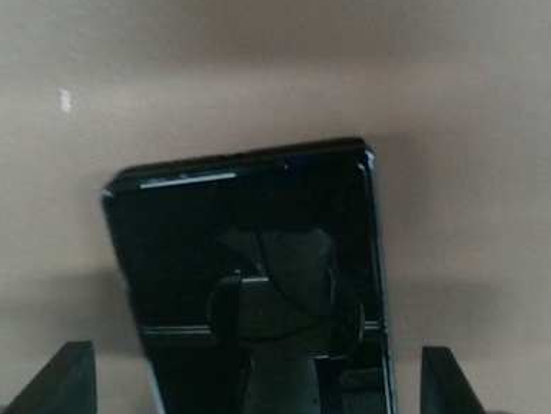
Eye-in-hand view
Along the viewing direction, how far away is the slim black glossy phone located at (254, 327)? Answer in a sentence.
Its depth is about 16.0 centimeters.

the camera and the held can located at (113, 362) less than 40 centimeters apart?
I don't see any held can in this image.

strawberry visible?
no

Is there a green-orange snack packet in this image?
no

